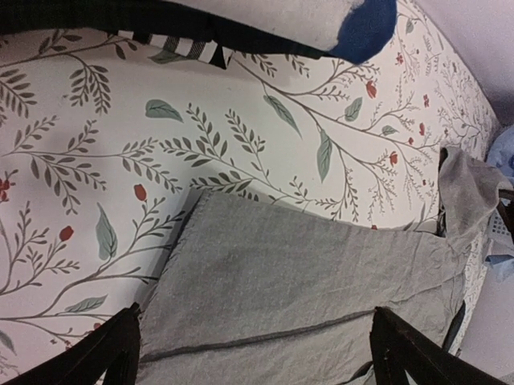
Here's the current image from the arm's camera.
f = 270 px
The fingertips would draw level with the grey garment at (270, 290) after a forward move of 3.2 in.
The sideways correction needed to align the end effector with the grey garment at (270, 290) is 0.4 in to the right.
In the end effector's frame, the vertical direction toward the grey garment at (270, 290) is down.
